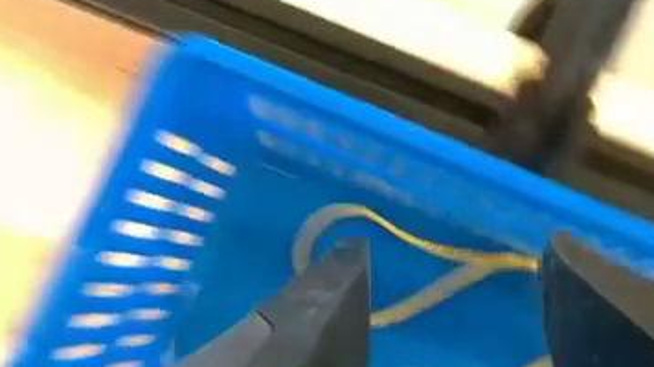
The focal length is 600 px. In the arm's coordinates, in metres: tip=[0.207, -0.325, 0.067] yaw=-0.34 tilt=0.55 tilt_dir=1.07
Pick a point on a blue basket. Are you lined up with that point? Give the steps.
Blue basket: pixel (250, 147)
Where the gripper would land: (420, 261)
Offset right in the image ≈ -0.049 m
Offset up in the image ≈ 0.031 m
Image right, in the arm's axes = (cos(yaw), sin(yaw)) = (cos(-0.34), sin(-0.34)) = (0.943, -0.333)
Image up, in the arm's axes = (-sin(yaw), cos(yaw)) = (0.333, 0.943)
Move = offset right × image right + offset up × image up = -0.049 × (0.943, -0.333) + 0.031 × (0.333, 0.943) = (-0.036, 0.046) m
Goal = tip + move = (0.207, -0.325) + (-0.036, 0.046) = (0.171, -0.279) m
Length of the move = √((-0.036)² + 0.046²) = 0.058 m
Lined up (within 0.02 m)? 0.058 ≥ 0.02, so no
